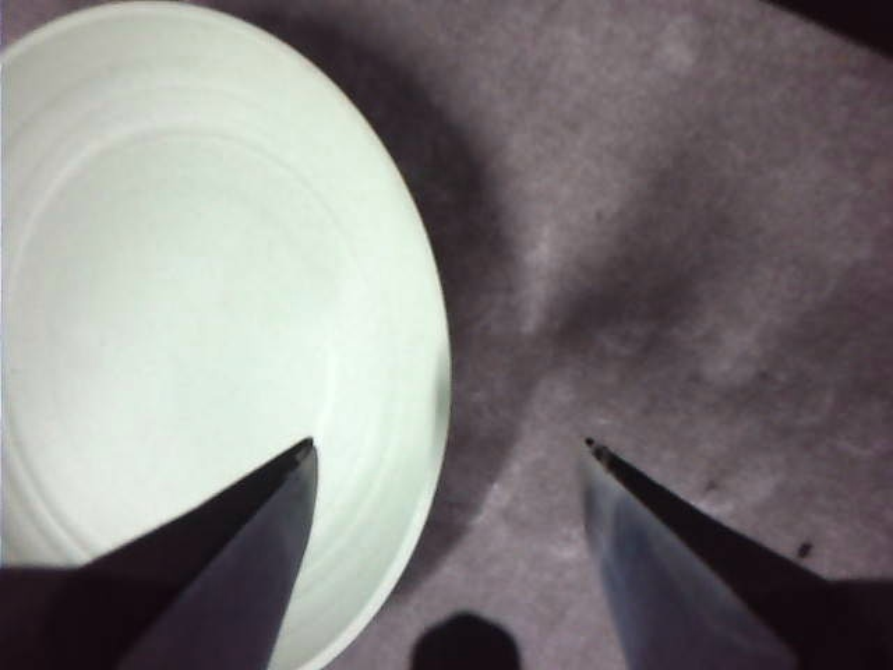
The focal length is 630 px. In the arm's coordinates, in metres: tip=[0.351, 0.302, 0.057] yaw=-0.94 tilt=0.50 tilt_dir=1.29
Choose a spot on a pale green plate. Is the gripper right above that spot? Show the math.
Pale green plate: at (180, 307)
Where the gripper would land: (503, 430)
Offset right in the image ≈ -0.106 m
Offset up in the image ≈ 0.034 m
Image right, in the arm's axes = (cos(yaw), sin(yaw)) = (cos(-0.94), sin(-0.94)) = (0.590, -0.808)
Image up, in the arm's axes = (-sin(yaw), cos(yaw)) = (0.808, 0.590)
Move = offset right × image right + offset up × image up = -0.106 × (0.590, -0.808) + 0.034 × (0.808, 0.590) = (-0.035, 0.106) m
Target = tip + move = (0.351, 0.302) + (-0.035, 0.106) = (0.316, 0.408) m
Distance to move = √((-0.035)² + 0.106²) = 0.112 m
Lined up (within 0.02 m)? 0.112 ≥ 0.02, so no
